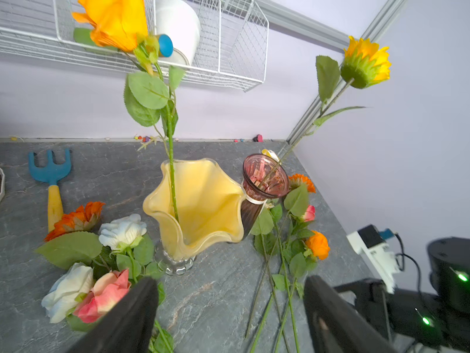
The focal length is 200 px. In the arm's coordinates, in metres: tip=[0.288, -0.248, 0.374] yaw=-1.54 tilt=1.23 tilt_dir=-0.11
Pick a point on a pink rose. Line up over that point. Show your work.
Pink rose: pixel (110, 288)
Where the gripper would land: (153, 343)
Error right in the image ≈ -0.084 m
Error up in the image ≈ 0.060 m
Image right, in the arm's axes = (cos(yaw), sin(yaw)) = (cos(-1.54), sin(-1.54)) = (0.031, -1.000)
Image up, in the arm's axes = (-sin(yaw), cos(yaw)) = (1.000, 0.031)
Move = error right · image right + error up · image up = -0.084 · (0.031, -1.000) + 0.060 · (1.000, 0.031) = (0.057, 0.086) m
Target = tip + move = (0.288, -0.248) + (0.057, 0.086) = (0.345, -0.162) m
Distance to move = √(0.057² + 0.086²) = 0.103 m
Already lined up (within 0.02 m)? 0.103 ≥ 0.02, so no
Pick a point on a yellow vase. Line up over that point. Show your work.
Yellow vase: pixel (210, 195)
Where the gripper would land: (153, 343)
Error right in the image ≈ 0.035 m
Error up in the image ≈ 0.177 m
Image right, in the arm's axes = (cos(yaw), sin(yaw)) = (cos(-1.54), sin(-1.54)) = (0.031, -1.000)
Image up, in the arm's axes = (-sin(yaw), cos(yaw)) = (1.000, 0.031)
Move = error right · image right + error up · image up = 0.035 · (0.031, -1.000) + 0.177 · (1.000, 0.031) = (0.178, -0.030) m
Target = tip + move = (0.288, -0.248) + (0.178, -0.030) = (0.466, -0.278) m
Distance to move = √(0.178² + (-0.030)²) = 0.181 m
Already lined up (within 0.02 m)? 0.181 ≥ 0.02, so no
